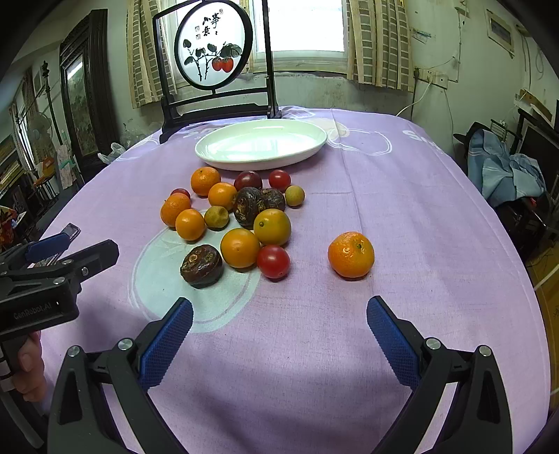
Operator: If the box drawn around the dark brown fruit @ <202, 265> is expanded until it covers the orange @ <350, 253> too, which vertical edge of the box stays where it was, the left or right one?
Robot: left
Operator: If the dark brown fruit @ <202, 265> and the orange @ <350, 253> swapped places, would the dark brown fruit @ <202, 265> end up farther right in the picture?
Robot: yes
